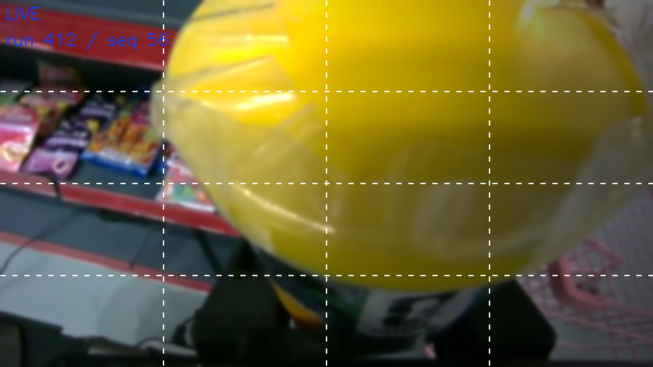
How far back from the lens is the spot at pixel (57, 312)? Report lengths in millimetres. 1049 mm
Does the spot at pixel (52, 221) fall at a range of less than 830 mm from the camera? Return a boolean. False
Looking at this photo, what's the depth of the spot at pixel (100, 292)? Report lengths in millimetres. 1075 mm
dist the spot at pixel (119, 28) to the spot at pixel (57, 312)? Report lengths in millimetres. 1095 mm
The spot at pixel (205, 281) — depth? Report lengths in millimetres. 1016 mm
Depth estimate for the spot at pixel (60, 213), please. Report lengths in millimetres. 1111 mm
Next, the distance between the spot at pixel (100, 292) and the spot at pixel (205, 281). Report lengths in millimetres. 364 mm
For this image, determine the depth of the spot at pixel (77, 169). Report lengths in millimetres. 738 mm
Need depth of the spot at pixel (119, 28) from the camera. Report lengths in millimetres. 339 mm
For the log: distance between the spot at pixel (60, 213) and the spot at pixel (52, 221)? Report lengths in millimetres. 33 mm
